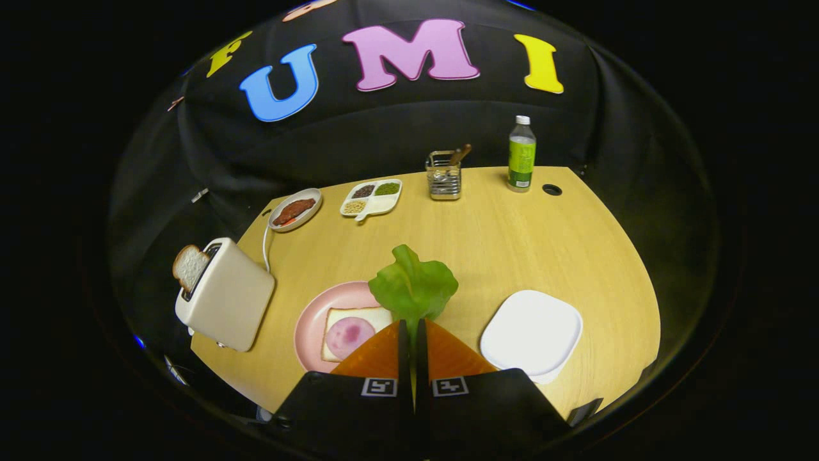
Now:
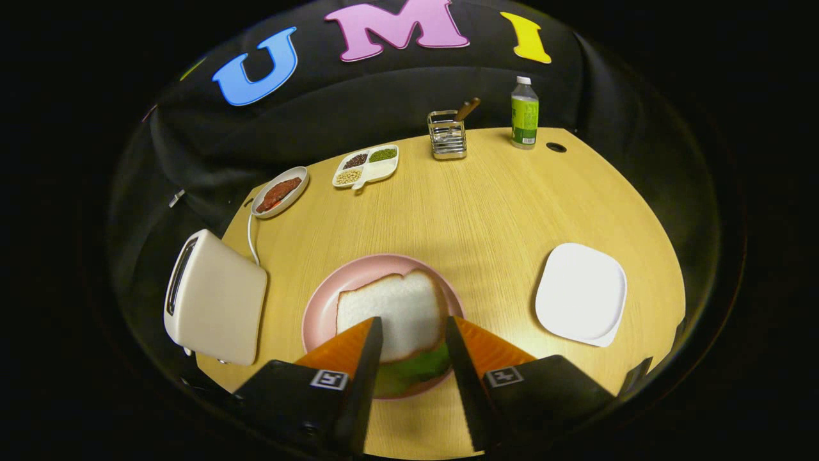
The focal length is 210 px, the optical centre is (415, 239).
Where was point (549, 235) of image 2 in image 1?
[514, 280]
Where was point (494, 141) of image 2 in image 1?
[490, 182]
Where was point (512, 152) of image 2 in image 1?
[504, 194]
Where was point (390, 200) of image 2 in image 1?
[385, 233]
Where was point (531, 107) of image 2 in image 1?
[526, 150]
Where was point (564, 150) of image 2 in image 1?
[560, 192]
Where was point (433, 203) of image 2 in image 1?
[419, 241]
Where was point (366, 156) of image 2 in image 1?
[373, 188]
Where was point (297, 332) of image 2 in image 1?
[290, 333]
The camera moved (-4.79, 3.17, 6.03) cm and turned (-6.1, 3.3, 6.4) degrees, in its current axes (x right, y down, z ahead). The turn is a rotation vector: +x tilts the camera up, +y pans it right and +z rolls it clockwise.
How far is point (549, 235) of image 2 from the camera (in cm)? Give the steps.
In image 1: (514, 280)
Lens distortion: too large to triangulate
Depth by eye ≈ 26.4 cm
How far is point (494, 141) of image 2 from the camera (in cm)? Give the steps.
In image 1: (490, 182)
Lens distortion: too large to triangulate
Depth by eye ≈ 45.6 cm
